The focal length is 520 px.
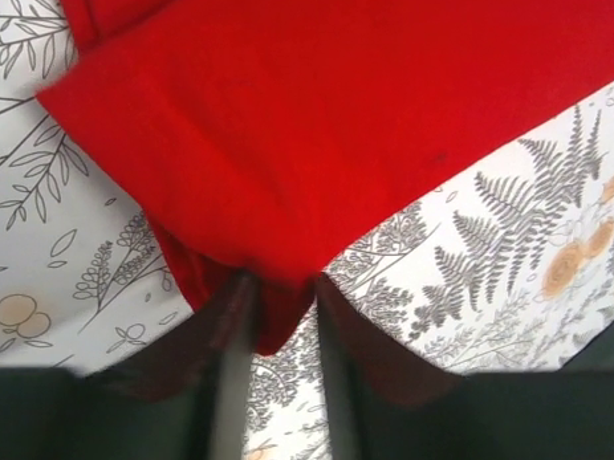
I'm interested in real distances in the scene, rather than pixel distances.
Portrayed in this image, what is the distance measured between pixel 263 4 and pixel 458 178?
4.90 inches

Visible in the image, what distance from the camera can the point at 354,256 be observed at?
207 mm

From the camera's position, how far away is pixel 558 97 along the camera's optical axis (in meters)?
0.232

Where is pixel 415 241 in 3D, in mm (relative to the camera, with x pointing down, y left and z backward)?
(5, -47, -228)

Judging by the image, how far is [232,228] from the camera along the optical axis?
147 millimetres

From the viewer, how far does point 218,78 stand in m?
0.136

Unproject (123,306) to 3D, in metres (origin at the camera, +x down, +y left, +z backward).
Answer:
(0.023, 0.055, -0.154)

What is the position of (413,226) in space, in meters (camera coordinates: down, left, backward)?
(-0.002, -0.045, -0.221)

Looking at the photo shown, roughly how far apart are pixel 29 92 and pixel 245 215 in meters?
0.063

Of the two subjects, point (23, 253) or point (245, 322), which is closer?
point (245, 322)

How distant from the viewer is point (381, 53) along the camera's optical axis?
0.544 feet

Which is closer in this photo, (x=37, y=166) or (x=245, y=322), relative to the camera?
(x=245, y=322)

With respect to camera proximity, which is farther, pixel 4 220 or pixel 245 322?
pixel 4 220

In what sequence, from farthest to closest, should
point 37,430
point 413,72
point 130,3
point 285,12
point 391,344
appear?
1. point 413,72
2. point 285,12
3. point 130,3
4. point 391,344
5. point 37,430

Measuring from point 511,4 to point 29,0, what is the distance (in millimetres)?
163

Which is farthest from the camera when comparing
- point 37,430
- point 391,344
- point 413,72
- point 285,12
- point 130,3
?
point 413,72

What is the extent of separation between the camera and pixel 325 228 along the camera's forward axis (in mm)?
181

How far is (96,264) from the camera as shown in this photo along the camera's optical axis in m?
0.143

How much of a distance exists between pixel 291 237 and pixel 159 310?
0.047 m

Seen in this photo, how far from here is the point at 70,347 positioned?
0.149 meters

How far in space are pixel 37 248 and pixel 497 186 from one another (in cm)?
19.9

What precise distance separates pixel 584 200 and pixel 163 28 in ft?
0.896

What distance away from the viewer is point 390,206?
199 mm
